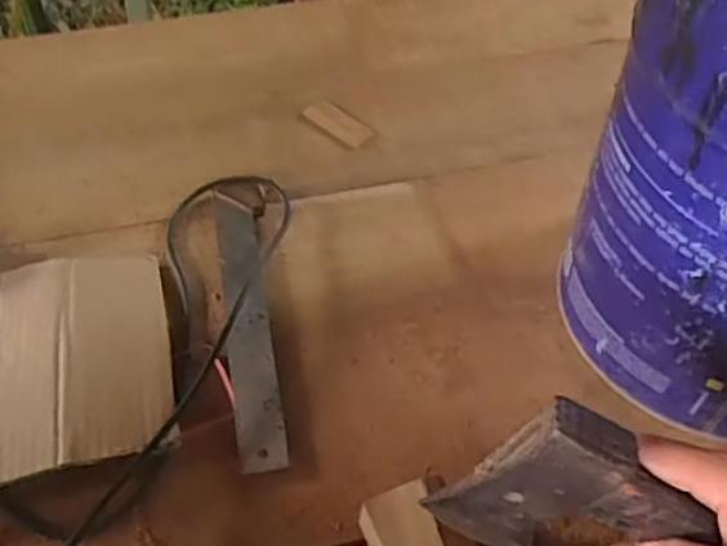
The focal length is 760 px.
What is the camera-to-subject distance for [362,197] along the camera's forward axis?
0.75 metres

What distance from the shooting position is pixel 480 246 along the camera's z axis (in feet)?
2.36

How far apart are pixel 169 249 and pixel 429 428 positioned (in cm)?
29.0

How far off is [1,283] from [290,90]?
0.37 meters

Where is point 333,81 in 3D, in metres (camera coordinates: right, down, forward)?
(-0.034, -0.215, 0.856)

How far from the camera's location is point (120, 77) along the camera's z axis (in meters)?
0.84

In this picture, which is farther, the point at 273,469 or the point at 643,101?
the point at 273,469

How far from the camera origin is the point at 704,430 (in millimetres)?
586

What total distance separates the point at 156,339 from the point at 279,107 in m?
0.33

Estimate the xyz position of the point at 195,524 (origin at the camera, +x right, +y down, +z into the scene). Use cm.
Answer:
(-11.8, 17.7, 53.8)

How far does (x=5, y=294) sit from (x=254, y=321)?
21.0cm

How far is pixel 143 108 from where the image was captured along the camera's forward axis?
2.681ft

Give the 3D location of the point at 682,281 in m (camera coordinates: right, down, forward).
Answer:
(0.208, 0.005, 0.499)

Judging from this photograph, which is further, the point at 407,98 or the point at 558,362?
the point at 407,98

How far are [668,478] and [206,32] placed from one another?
0.74 metres

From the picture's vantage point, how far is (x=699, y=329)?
51.3 centimetres

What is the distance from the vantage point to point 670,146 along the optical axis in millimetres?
455

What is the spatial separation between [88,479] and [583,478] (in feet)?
1.19

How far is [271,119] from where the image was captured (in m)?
0.82

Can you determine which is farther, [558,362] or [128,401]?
[558,362]

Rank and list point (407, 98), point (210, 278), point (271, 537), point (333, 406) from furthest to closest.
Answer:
point (407, 98), point (210, 278), point (333, 406), point (271, 537)

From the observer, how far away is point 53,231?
0.73 metres

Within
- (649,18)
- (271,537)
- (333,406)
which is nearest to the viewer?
(649,18)
